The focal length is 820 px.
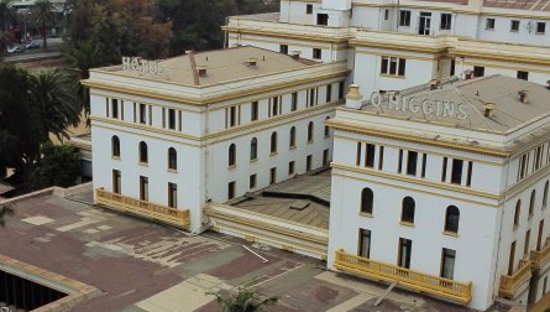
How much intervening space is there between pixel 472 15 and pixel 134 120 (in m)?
29.9

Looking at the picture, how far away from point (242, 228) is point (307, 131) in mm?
14685

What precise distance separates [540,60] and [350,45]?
1778 centimetres

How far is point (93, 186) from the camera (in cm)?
6412

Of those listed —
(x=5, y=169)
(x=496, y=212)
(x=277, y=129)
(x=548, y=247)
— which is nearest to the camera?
(x=496, y=212)

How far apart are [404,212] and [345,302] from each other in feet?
21.5

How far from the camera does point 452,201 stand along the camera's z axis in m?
47.0

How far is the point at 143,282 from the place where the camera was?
49040 mm

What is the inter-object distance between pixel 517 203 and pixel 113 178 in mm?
30137

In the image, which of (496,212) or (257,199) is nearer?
(496,212)

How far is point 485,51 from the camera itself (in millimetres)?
65251

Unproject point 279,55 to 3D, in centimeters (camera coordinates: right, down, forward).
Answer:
(43, -867, 7167)

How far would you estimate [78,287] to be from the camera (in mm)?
48107

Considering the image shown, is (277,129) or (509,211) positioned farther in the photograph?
(277,129)

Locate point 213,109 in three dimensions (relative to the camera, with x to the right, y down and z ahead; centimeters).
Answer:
(-431, -320, 5745)

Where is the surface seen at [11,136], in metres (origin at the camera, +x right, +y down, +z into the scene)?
(-24.52, -1.76, 76.57)

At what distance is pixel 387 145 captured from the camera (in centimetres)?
4855

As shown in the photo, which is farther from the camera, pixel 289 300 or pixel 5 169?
pixel 5 169

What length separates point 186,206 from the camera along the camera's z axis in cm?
5865

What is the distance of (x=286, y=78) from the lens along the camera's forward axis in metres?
64.7

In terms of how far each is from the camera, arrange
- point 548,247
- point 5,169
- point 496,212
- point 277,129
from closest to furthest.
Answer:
point 496,212 → point 548,247 → point 277,129 → point 5,169

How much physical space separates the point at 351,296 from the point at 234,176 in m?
16.4

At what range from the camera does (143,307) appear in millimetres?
45478
